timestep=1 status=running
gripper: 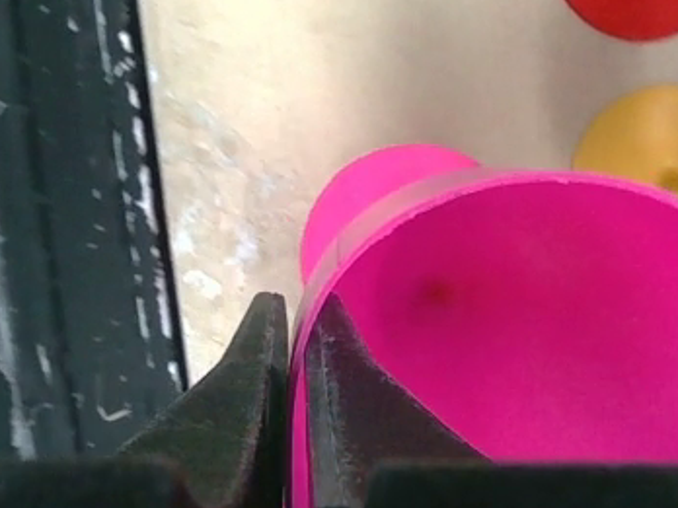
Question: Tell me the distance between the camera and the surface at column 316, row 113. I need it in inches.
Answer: 12.7 inches

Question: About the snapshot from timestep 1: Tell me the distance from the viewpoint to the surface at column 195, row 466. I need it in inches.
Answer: 3.0 inches

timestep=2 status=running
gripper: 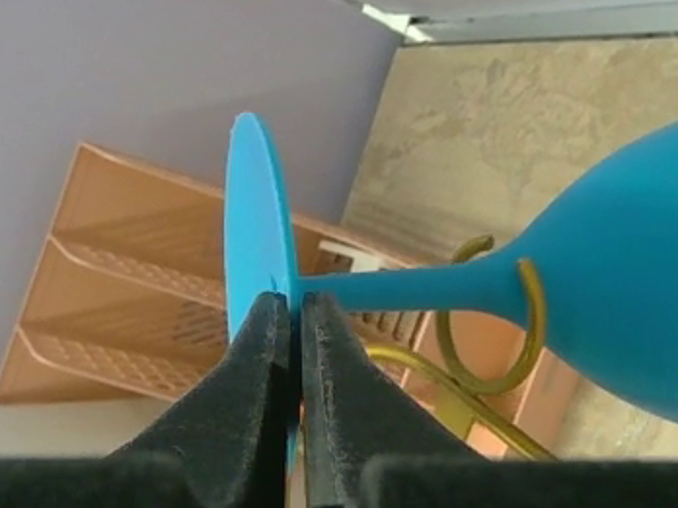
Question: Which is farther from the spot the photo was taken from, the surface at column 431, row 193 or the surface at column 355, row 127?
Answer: The surface at column 355, row 127

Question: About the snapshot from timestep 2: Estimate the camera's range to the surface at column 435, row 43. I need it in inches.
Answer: 31.6 inches

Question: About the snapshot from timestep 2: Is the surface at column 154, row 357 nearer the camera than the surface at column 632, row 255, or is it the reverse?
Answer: The surface at column 632, row 255

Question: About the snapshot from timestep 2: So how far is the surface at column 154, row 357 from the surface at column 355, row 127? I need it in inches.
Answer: 12.2 inches

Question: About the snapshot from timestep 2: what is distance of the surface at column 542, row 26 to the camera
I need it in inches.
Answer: 27.1 inches

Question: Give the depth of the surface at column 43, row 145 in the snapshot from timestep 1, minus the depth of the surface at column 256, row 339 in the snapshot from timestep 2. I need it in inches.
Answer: 7.7 inches

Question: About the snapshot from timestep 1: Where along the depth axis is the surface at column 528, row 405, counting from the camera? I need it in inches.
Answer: 6.5 inches

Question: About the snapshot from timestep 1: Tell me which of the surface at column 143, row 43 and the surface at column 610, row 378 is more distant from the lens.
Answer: The surface at column 143, row 43

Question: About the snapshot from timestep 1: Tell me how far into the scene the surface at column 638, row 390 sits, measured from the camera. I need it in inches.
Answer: 5.9 inches

